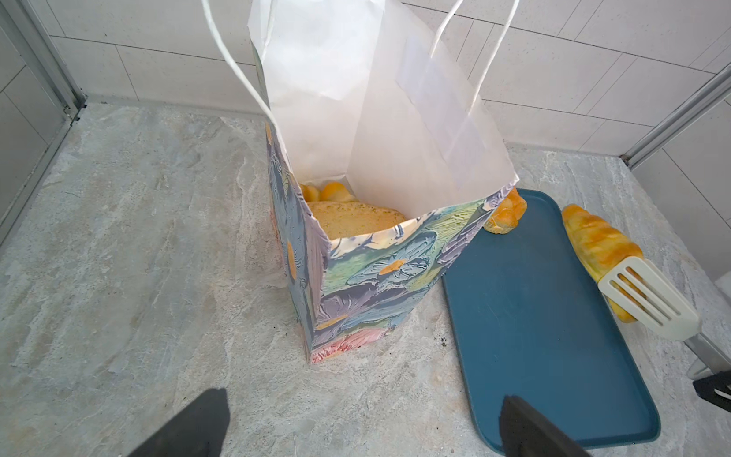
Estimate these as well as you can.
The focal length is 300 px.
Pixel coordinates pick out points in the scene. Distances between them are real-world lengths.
From the point at <104, 424>, how far is the point at <662, 7>? Roughly is fine.
93 centimeters

Which is at less depth: the point at <662, 7> or the point at <186, 289>?
The point at <186, 289>

What's the distance to the point at <554, 88> from the camera position? Roughly is fine.
60 centimeters

Looking at this photo, what's the depth of the point at <266, 189>? Roughly is fine.
46 centimeters

